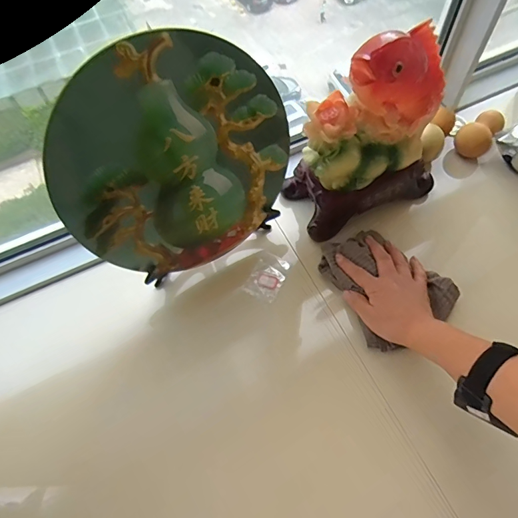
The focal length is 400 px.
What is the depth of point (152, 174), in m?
0.458
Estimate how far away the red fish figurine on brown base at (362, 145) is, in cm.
53.4
